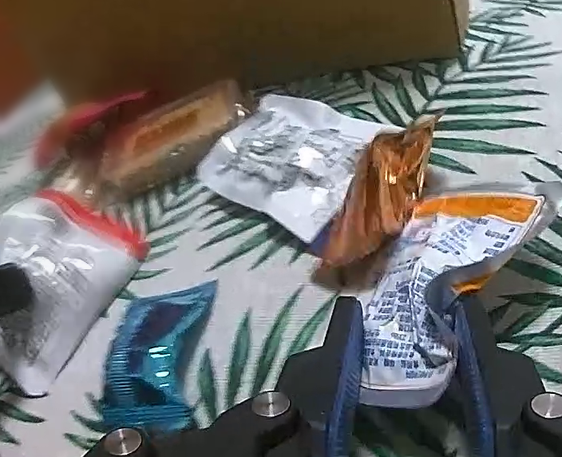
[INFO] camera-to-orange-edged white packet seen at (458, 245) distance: 0.123m
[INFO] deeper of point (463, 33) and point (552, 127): point (463, 33)
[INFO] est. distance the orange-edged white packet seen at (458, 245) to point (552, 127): 0.090m
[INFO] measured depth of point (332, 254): 0.157m
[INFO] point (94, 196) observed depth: 0.254m
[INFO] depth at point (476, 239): 0.122m
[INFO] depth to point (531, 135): 0.174m
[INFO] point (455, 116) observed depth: 0.200m
